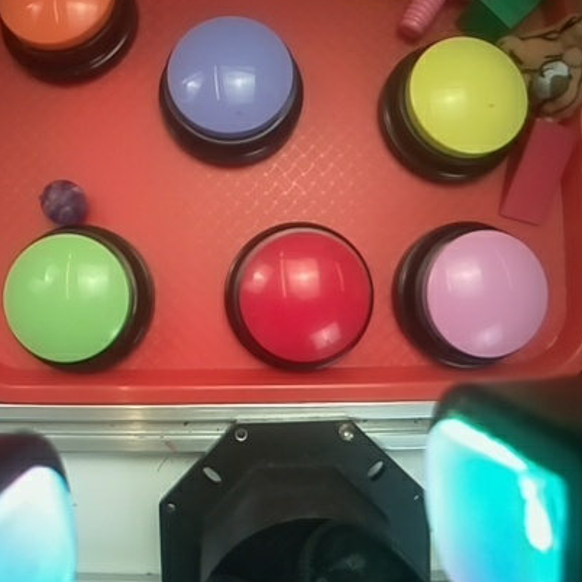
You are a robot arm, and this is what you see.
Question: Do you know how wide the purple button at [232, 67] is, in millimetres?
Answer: 70 millimetres

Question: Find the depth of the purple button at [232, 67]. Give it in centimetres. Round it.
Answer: 26 centimetres

